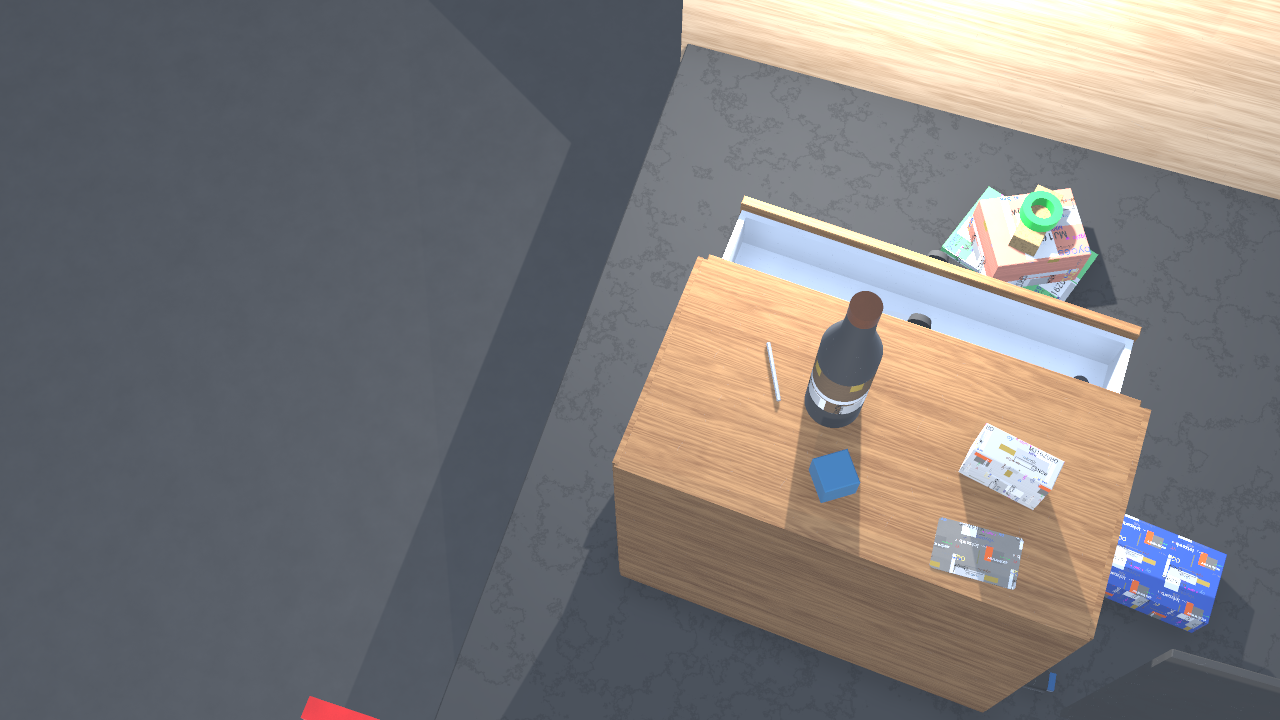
Q1. From where the camera sits, does the bottle seen at (x=846, y=364) lie nearer than the box seen at (x=1017, y=265)?
A1. Yes.

Q2. Does the camera see the spot at pixel (x=952, y=698) from a shorter distance than the spot at pixel (x=351, y=142)?
A2. Yes.

Q3. How far is the spot at pixel (x=964, y=334) from where the picture was taken, in feet?
A3. 5.3 feet.

Q4. Find the depth of the spot at pixel (x=1069, y=648). Use feet.
A4. 4.4 feet.

Q5. Along the viewing direction, how far away is the spot at pixel (x=1014, y=569), in feet?
A5. 4.4 feet.

Q6. From this vantage point, how far off is the spot at pixel (x=982, y=248), in feet?
A6. 6.3 feet.

Q7. If I'm looking through this camera, how far away is the spot at pixel (x=1119, y=561), in feet?
A7. 5.7 feet.

